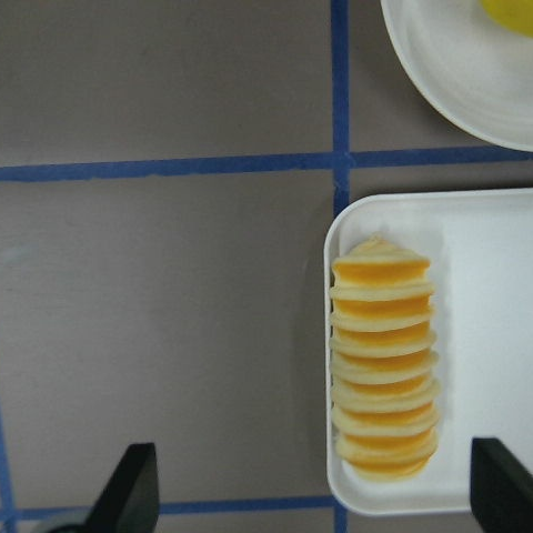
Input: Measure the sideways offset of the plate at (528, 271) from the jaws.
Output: 15 cm right
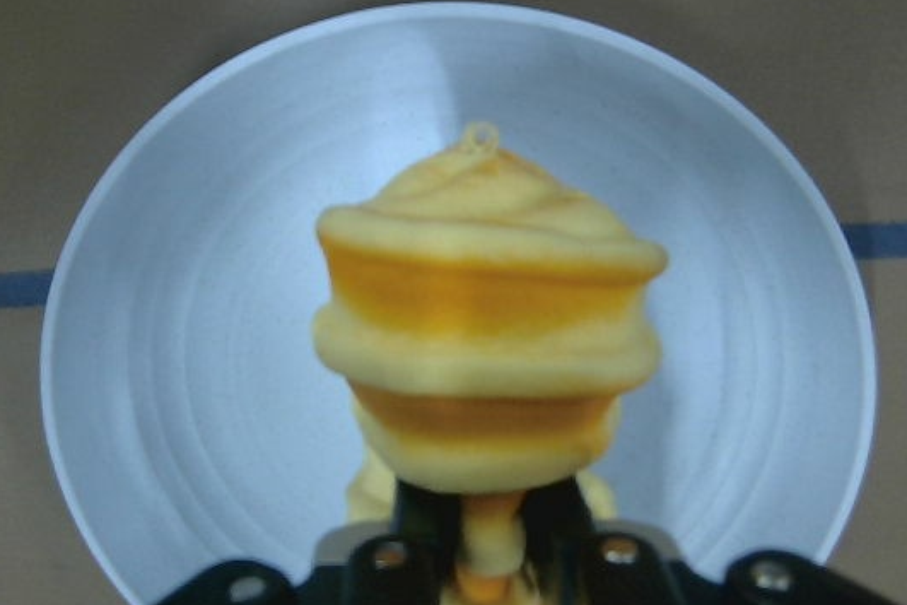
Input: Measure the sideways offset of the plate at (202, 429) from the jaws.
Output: 7 cm left
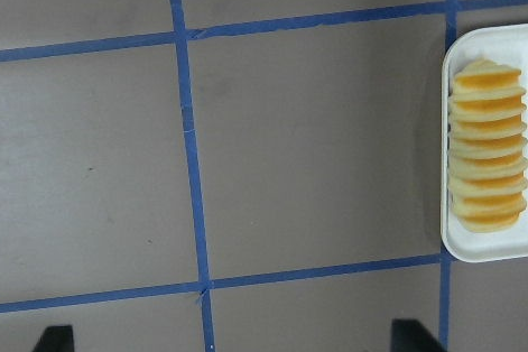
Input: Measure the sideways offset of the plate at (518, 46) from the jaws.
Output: 28 cm right
